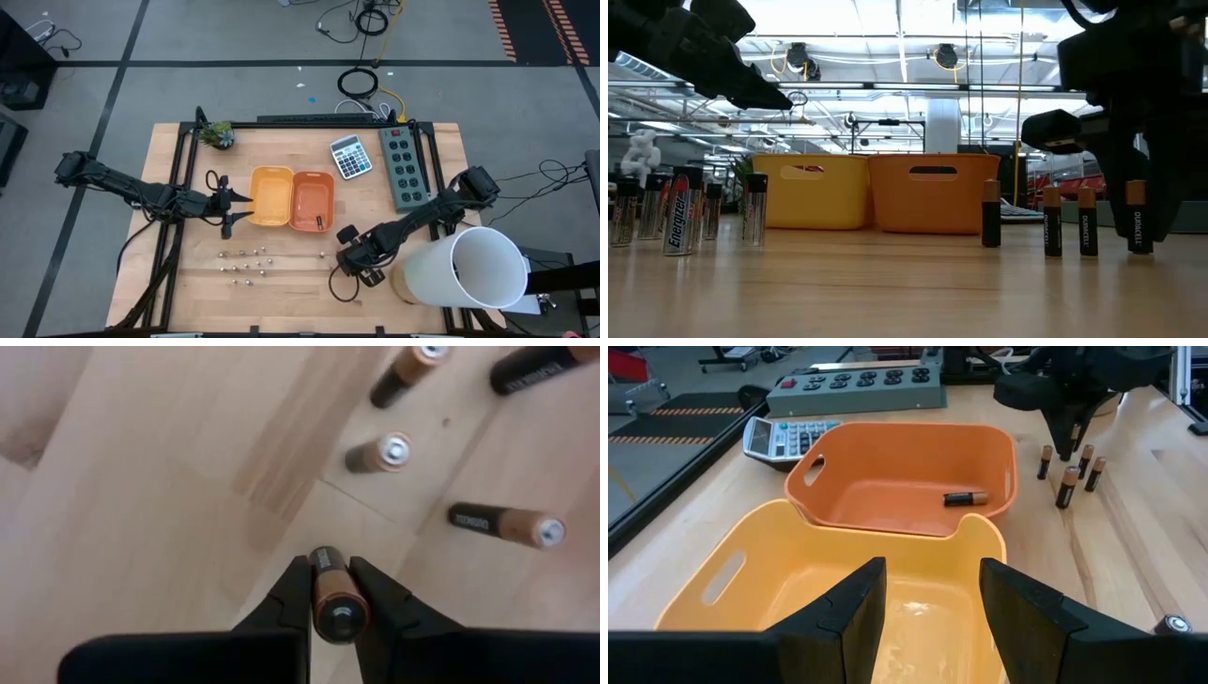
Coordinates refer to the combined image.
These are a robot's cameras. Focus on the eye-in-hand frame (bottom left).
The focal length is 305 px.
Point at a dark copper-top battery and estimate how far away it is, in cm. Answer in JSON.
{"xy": [330, 592], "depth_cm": 7.3}
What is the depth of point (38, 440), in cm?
10.7
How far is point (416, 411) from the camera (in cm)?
10.9
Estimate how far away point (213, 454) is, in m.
0.109
